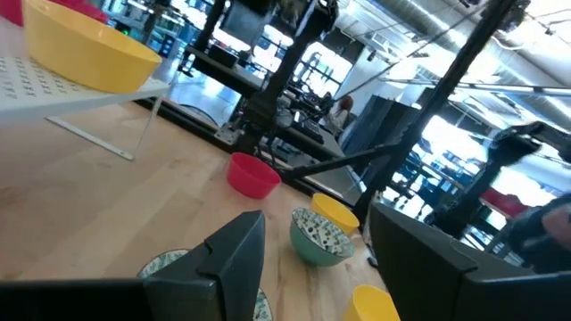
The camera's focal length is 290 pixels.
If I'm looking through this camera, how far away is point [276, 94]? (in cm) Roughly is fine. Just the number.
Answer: 72
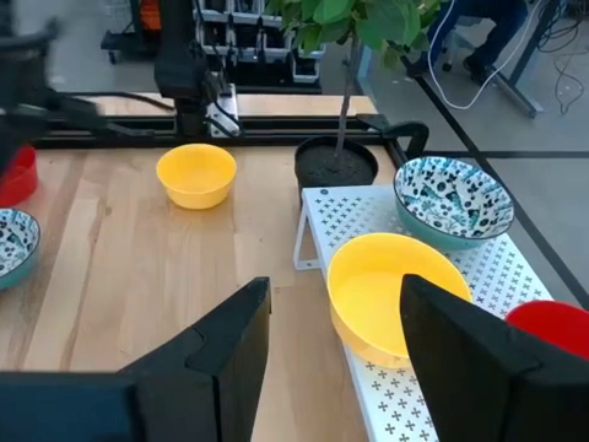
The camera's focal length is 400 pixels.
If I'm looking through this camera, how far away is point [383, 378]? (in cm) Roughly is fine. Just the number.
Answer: 31
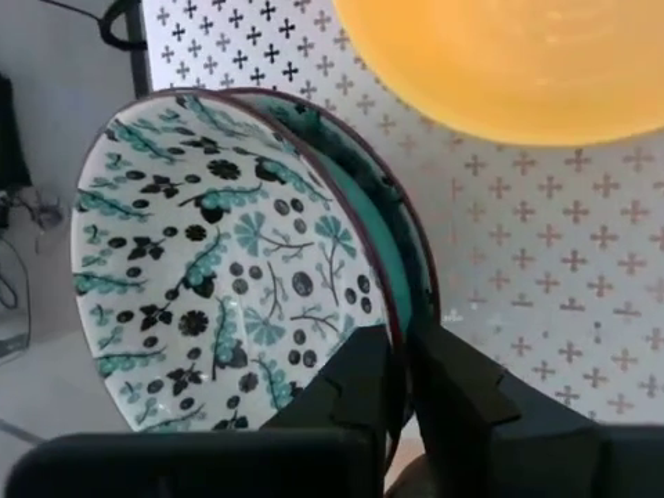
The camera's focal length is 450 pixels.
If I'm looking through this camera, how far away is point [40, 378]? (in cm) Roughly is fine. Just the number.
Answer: 224
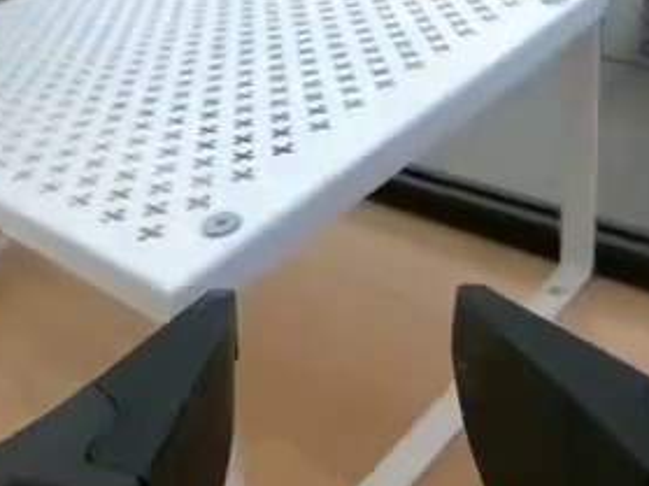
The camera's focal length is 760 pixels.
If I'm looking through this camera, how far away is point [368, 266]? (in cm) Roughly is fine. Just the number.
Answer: 39
